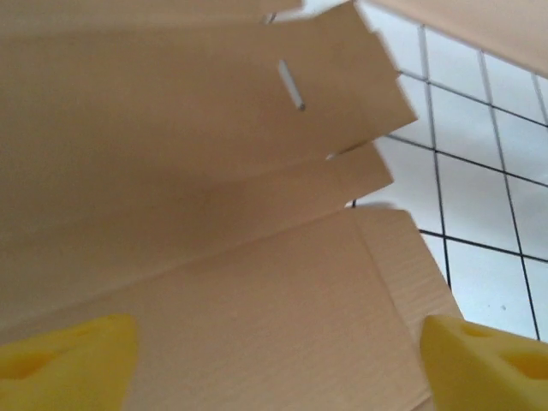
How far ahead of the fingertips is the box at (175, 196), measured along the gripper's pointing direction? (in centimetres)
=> 16.3 centimetres.
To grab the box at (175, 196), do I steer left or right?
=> Left.
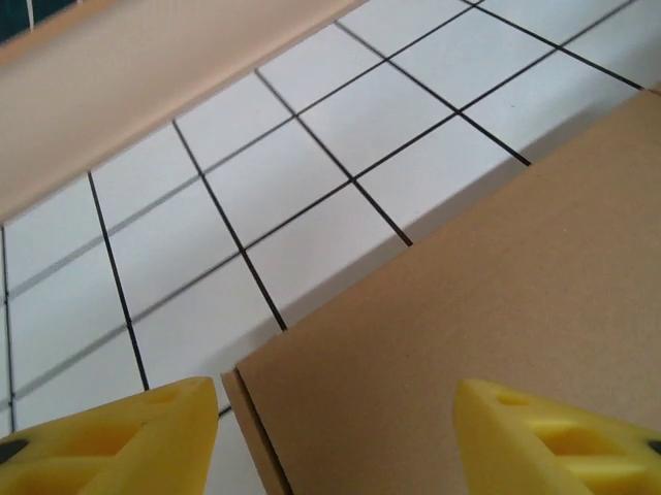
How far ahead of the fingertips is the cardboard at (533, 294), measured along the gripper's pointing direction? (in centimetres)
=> 8.8 centimetres.
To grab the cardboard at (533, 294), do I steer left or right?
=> Right.
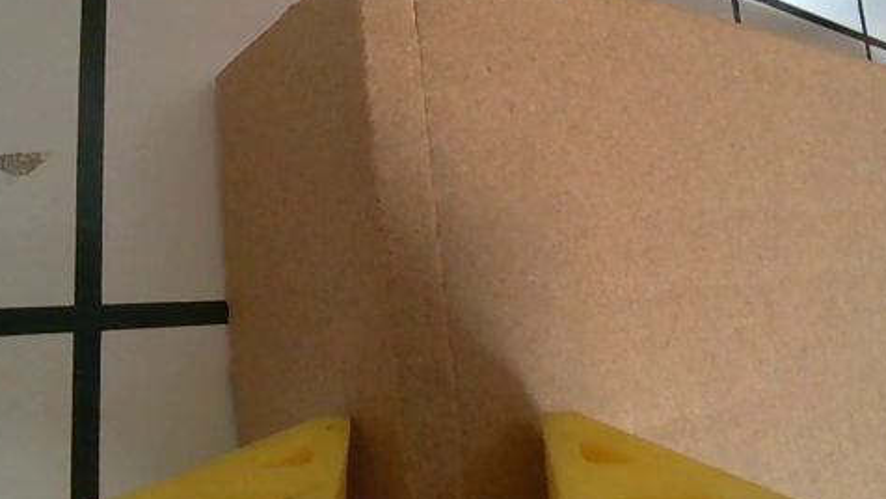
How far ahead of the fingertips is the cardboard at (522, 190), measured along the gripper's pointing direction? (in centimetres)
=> 2.0 centimetres.
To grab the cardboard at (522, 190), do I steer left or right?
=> Right.
